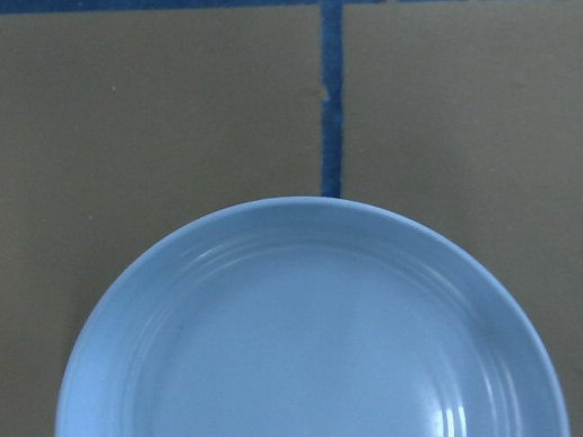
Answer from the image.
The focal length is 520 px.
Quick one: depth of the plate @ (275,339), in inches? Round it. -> 9 inches.
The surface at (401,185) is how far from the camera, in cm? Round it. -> 23 centimetres.
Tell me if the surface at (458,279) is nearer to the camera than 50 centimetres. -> Yes.
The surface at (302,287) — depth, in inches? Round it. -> 9 inches.
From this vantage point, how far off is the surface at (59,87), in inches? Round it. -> 9 inches.
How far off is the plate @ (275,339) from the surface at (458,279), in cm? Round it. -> 8 centimetres.
